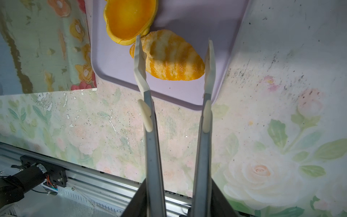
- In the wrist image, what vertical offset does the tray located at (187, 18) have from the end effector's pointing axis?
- Up by 5.1 inches.
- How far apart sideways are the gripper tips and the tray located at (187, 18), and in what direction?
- Right by 0.9 inches.
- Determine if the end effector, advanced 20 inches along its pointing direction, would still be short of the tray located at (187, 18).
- No.
